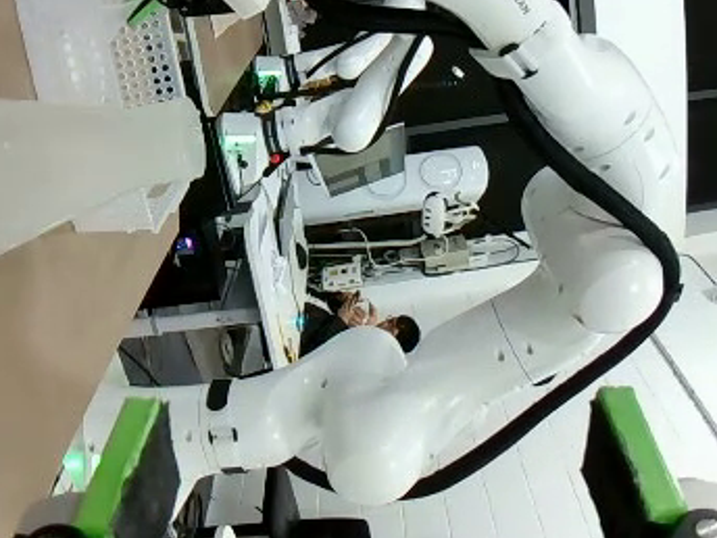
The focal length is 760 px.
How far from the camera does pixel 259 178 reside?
205.1 cm

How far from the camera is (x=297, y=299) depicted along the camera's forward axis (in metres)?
2.644

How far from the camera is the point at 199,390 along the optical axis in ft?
2.881

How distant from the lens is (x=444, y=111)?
15.726ft

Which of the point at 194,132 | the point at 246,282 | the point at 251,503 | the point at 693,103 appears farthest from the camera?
the point at 693,103

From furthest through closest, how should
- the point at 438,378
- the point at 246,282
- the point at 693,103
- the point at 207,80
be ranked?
the point at 693,103
the point at 246,282
the point at 207,80
the point at 438,378

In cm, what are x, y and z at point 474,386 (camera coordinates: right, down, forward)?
(12.3, 12.7, 79.6)

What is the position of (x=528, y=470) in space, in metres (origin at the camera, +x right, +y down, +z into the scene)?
(0.817, 0.990, 3.532)

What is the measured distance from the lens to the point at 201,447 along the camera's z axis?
846 mm

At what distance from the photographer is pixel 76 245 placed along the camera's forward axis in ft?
2.031

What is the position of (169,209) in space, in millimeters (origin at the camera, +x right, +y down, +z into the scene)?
(-170, -52, 665)

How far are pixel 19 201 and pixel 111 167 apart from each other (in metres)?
0.059

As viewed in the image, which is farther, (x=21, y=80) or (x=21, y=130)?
(x=21, y=80)

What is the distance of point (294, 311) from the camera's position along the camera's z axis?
2.525m

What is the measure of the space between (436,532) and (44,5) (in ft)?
10.381

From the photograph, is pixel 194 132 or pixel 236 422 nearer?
pixel 194 132

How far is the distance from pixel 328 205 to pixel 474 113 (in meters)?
1.694

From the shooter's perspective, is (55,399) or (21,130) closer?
(21,130)

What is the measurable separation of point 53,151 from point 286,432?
1.789ft

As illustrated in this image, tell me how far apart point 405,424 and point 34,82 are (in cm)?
50.7

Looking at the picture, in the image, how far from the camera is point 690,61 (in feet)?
14.602

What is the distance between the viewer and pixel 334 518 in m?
3.286

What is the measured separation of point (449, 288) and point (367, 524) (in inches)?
80.40
